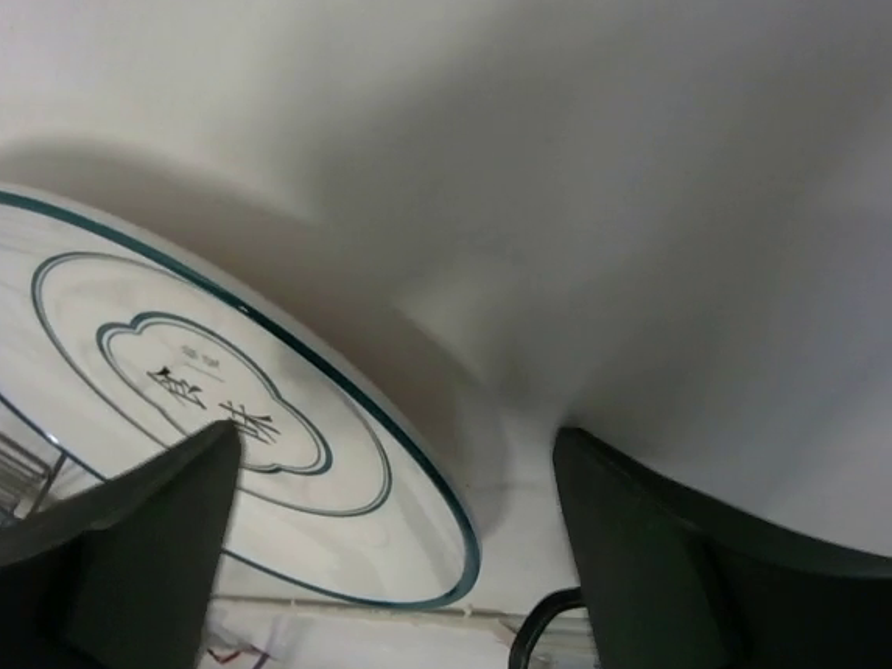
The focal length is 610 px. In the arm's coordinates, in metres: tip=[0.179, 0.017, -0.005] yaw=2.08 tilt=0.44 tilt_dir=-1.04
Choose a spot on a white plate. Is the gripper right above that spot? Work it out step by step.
White plate: at (115, 339)
Where the gripper would land: (416, 399)
Error right in the image ≈ -0.103 m
Error up in the image ≈ -0.019 m (measured parallel to the ground, though from here the point appears above the landing spot)
Image right, in the arm's axes = (cos(yaw), sin(yaw)) = (cos(2.08), sin(2.08)) = (-0.487, 0.873)
Image up, in the arm's axes = (-sin(yaw), cos(yaw)) = (-0.873, -0.487)
Move = error right × image right + error up × image up = -0.103 × (-0.487, 0.873) + (-0.019) × (-0.873, -0.487) = (0.067, -0.081) m
Target = tip + move = (0.179, 0.017) + (0.067, -0.081) = (0.246, -0.064) m
Length of the move = √(0.067² + (-0.081)²) = 0.105 m
Lined up (within 0.02 m)? 0.105 ≥ 0.02, so no
